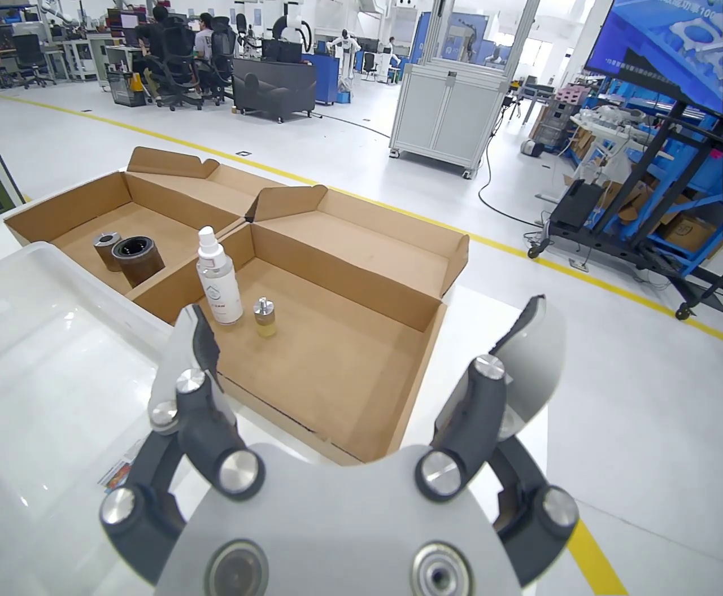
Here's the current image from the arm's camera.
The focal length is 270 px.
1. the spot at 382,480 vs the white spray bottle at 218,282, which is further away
The white spray bottle at 218,282 is further away.
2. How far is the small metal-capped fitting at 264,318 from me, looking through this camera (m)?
Roughly 0.335 meters.
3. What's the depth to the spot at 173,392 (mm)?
Close to 82 millimeters.
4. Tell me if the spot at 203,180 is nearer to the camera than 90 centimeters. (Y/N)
Y
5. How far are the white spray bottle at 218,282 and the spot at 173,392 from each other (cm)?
I get 25.5 centimeters.
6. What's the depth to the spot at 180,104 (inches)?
Estimated at 134.3 inches.
